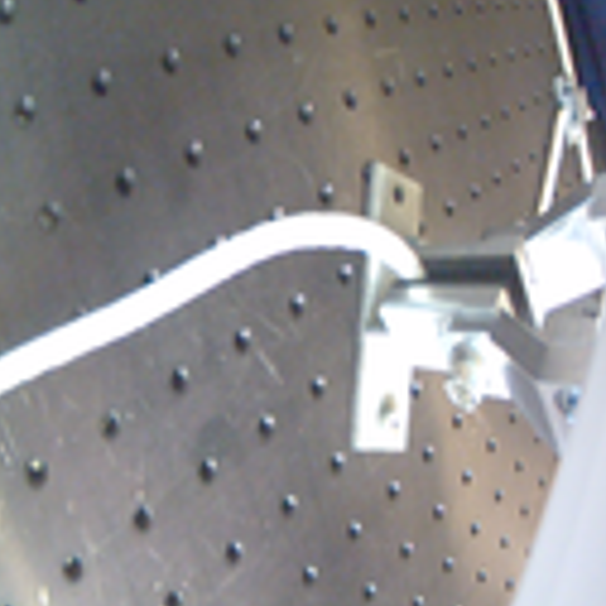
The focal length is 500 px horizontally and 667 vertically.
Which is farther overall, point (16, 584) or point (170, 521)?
point (170, 521)

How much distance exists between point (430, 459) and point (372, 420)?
4.5cm

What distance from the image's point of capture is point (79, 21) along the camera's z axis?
0.453 ft

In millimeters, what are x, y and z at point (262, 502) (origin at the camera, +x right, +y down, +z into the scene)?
(-14, 53, 173)

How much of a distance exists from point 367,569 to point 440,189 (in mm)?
136

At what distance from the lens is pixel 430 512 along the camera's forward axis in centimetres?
22.6

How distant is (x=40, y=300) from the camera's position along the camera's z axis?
13.1cm

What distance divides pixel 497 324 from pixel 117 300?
4.18 inches

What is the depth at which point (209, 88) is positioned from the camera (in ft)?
0.540

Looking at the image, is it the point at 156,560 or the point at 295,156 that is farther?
the point at 295,156

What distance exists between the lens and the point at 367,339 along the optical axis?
200 millimetres

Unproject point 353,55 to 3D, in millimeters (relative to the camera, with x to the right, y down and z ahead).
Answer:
(22, -79, 205)

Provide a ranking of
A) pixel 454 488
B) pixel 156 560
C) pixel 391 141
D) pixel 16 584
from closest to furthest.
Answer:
pixel 16 584 → pixel 156 560 → pixel 391 141 → pixel 454 488

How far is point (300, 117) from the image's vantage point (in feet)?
0.628

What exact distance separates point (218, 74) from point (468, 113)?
0.148 metres

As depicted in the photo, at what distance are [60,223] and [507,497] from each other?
0.829 ft

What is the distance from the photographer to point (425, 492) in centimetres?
22.4

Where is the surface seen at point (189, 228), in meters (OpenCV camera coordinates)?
(-0.036, -0.018, 0.160)

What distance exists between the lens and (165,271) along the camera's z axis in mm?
154

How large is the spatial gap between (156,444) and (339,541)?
0.083m

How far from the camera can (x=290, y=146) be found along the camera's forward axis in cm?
18.4

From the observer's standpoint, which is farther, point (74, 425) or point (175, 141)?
point (175, 141)

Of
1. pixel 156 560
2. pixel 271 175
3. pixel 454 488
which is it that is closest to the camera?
pixel 156 560
